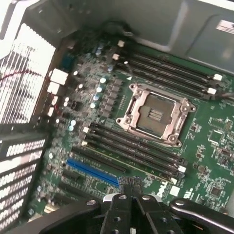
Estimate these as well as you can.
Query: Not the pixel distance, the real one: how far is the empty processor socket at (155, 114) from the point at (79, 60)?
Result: approximately 5.7 inches
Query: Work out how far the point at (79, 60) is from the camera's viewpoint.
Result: approximately 12.0 inches
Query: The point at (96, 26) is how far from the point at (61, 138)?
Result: approximately 7.2 inches
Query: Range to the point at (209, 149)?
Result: approximately 10.9 inches
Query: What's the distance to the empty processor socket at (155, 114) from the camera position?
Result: approximately 11.2 inches
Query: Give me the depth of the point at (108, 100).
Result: approximately 11.5 inches
